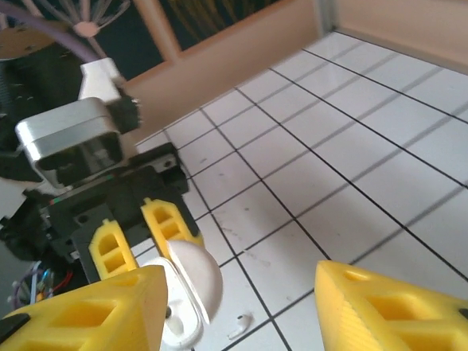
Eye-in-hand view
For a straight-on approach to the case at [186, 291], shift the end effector 2.5cm to the left and 5.4cm down.
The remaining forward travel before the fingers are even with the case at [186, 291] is 4.2cm.
